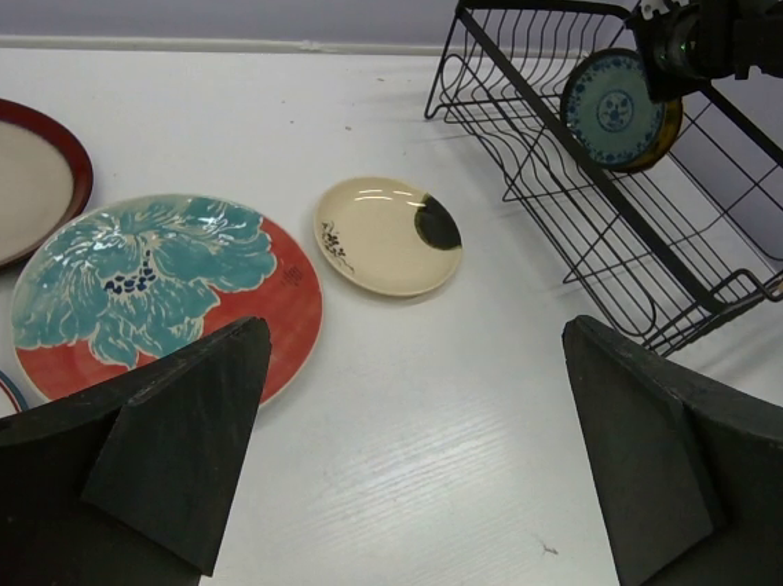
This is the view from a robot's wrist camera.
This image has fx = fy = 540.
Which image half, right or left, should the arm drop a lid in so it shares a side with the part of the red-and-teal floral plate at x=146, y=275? left
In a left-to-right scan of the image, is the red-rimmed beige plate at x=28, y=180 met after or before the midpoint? before
